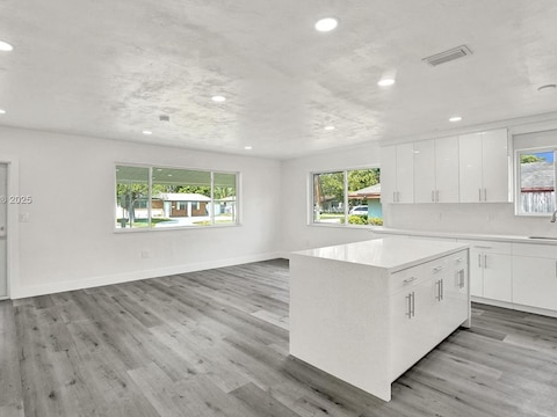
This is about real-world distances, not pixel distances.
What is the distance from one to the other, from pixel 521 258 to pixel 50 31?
5412 millimetres

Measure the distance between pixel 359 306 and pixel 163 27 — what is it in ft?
7.72

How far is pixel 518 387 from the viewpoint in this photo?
2.54 meters

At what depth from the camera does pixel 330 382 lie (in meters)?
2.51

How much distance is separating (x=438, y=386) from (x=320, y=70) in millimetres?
2665

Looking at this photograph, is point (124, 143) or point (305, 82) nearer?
point (305, 82)

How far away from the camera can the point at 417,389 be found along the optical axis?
245cm

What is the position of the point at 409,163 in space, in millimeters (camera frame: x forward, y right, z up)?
(5556, 2190, 770)

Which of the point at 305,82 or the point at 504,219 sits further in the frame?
the point at 504,219

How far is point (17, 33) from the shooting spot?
1961mm

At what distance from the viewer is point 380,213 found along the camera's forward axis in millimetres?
6553

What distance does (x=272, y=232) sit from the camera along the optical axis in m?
8.04

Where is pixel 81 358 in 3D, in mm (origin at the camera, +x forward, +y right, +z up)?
(2752, -1781, -1351)

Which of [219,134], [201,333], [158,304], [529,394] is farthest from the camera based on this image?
[219,134]

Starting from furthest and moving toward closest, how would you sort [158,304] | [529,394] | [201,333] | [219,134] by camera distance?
[219,134], [158,304], [201,333], [529,394]

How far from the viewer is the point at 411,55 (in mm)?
2511

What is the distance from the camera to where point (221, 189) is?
7.09 m

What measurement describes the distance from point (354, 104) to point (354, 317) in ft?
7.98

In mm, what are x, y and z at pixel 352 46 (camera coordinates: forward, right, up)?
(2332, 528, 1187)

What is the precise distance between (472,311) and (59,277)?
594 centimetres

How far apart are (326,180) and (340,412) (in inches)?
222

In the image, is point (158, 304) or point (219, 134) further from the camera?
point (219, 134)

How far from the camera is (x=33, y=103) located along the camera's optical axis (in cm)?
337
